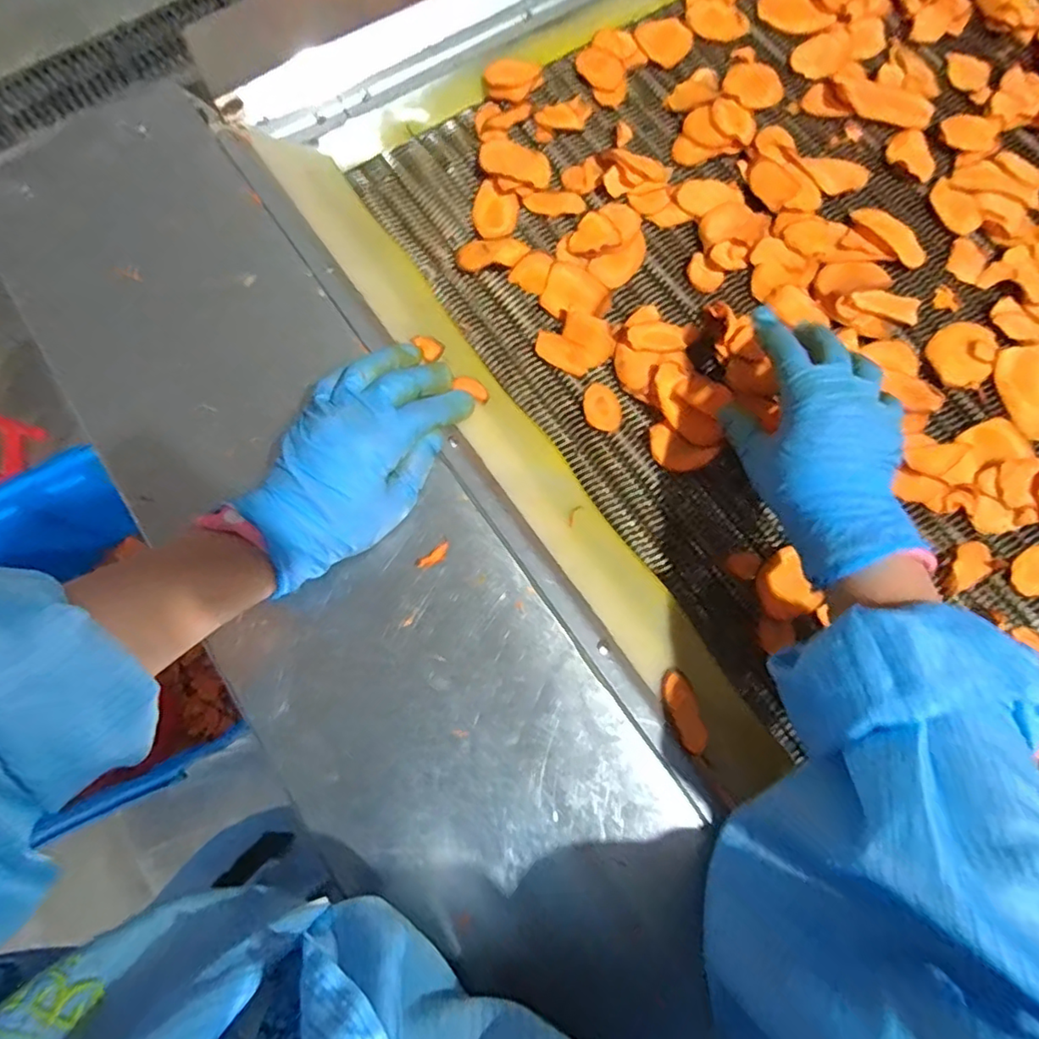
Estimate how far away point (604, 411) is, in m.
0.435
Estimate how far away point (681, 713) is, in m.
0.344
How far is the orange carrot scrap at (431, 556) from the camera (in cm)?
35.8
